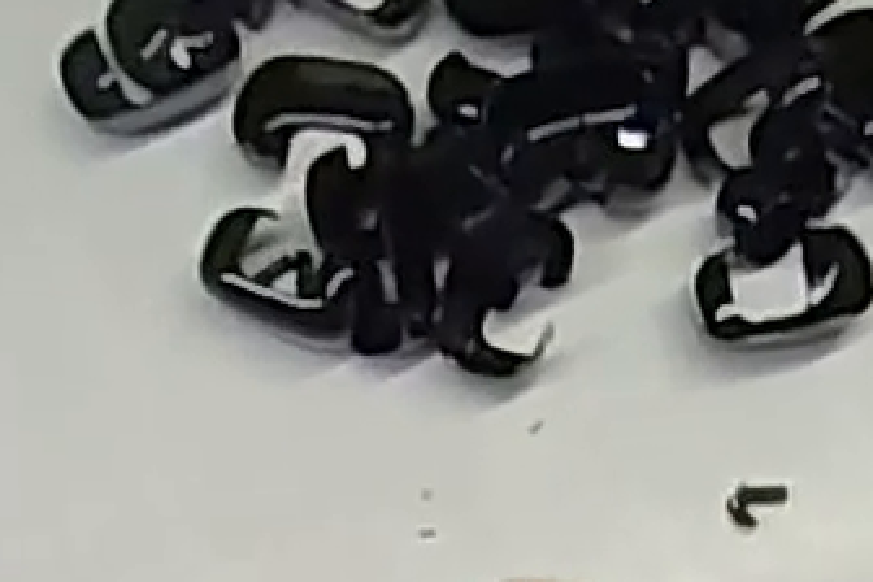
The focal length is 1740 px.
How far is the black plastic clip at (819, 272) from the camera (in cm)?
41.7
